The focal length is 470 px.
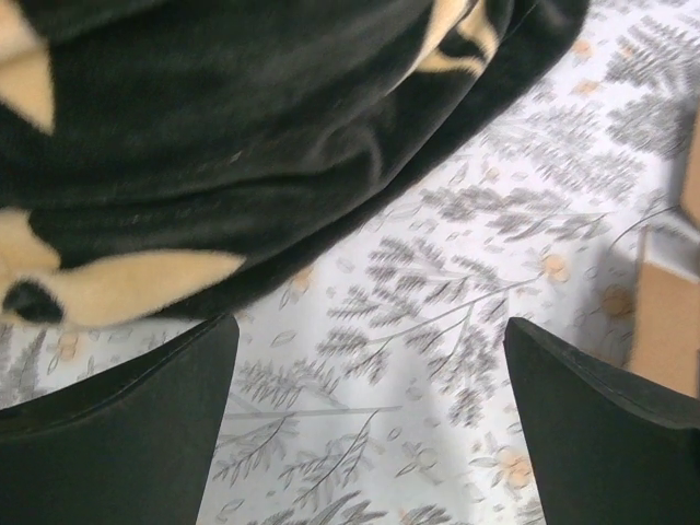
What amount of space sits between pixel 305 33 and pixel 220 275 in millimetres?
116

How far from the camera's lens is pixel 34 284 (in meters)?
0.214

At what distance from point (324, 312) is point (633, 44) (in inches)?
12.41

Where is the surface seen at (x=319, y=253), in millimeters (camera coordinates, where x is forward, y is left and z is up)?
(255, 16, 5)

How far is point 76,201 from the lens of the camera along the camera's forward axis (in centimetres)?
21.0

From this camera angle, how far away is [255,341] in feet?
0.765

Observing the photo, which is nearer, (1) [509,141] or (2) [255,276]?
(2) [255,276]

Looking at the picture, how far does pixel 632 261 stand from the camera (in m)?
0.253

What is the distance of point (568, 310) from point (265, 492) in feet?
0.563

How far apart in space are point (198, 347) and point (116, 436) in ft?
0.123

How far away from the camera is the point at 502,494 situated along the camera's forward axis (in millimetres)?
198

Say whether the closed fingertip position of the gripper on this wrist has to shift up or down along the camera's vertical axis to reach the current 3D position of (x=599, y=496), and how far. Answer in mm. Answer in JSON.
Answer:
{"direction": "down", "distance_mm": 24}

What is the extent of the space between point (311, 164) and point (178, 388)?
14.7 cm

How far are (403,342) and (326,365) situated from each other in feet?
0.128

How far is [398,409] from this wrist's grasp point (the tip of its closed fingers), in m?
0.084

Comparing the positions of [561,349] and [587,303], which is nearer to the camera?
[561,349]

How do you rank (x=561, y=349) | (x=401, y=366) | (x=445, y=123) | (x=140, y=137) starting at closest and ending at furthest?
(x=561, y=349) → (x=140, y=137) → (x=401, y=366) → (x=445, y=123)

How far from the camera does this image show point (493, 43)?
306mm

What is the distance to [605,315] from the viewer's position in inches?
9.35

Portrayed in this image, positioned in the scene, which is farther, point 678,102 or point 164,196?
point 678,102

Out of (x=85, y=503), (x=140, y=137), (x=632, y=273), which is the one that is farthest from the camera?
(x=632, y=273)

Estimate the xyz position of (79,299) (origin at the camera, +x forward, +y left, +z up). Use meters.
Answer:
(0.217, 0.121, -0.016)

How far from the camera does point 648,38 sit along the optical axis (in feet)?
1.133

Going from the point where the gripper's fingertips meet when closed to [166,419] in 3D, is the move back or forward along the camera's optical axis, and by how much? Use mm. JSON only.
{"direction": "back", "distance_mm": 47}

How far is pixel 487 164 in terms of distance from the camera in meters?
0.286

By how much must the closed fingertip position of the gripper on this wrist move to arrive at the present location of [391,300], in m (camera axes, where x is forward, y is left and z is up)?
(0.094, -0.014, 0.001)

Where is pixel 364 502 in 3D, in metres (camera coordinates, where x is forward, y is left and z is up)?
(0.198, -0.006, -0.102)
